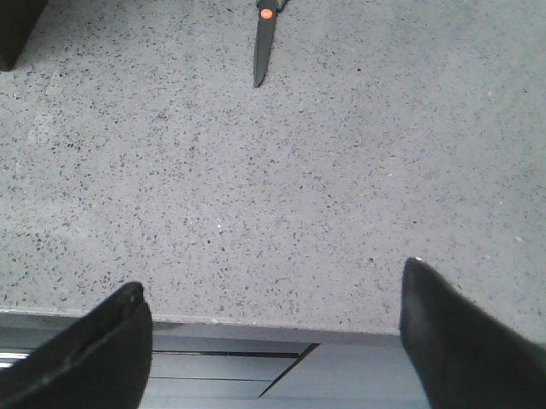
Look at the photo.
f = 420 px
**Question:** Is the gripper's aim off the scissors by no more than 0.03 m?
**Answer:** No

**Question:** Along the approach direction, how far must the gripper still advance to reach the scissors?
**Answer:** 0.284 m

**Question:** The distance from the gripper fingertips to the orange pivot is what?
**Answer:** 0.316 m

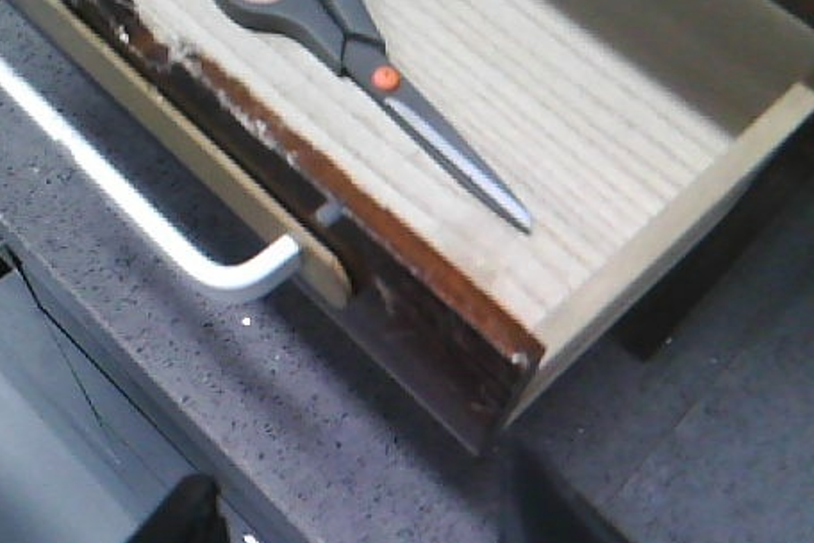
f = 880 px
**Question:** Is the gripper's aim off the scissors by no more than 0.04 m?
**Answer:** No

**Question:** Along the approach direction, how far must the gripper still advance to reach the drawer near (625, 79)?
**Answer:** 0.251 m

